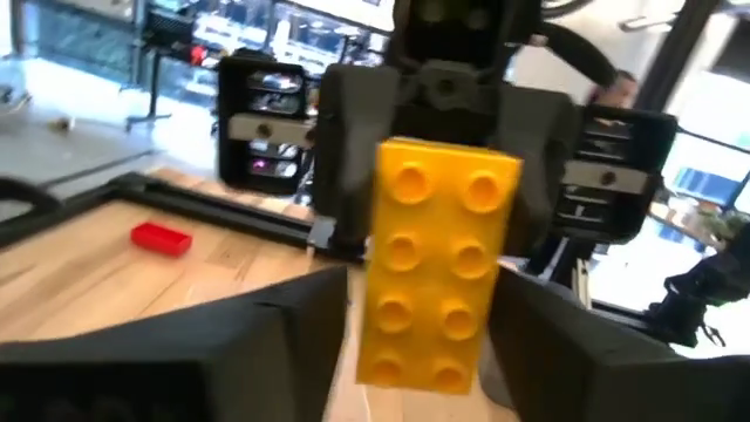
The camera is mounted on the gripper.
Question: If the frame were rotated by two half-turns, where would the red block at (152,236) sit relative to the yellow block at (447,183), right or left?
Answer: left

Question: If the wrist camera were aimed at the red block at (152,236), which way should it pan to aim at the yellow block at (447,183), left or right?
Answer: right

